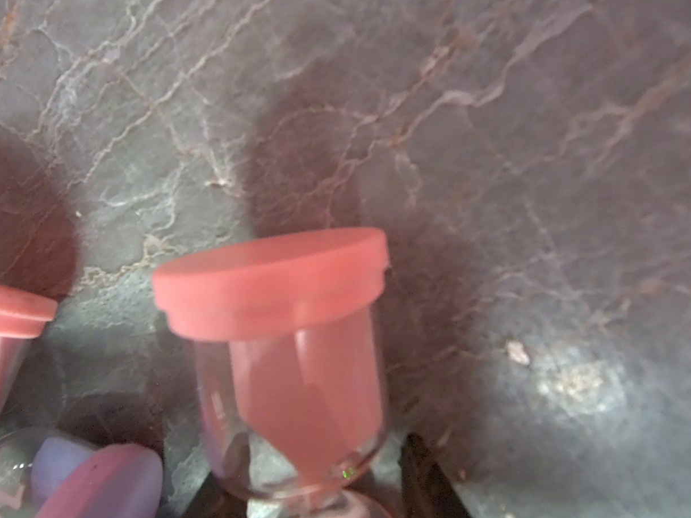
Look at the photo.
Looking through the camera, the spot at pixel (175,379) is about 11.0 centimetres away.
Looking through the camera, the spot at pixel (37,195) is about 10.7 centimetres away.
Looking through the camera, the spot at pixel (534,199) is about 8.5 centimetres away.
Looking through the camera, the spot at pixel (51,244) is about 10.9 centimetres away.
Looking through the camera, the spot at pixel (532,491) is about 9.7 centimetres away.
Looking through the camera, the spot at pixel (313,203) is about 9.3 centimetres away.
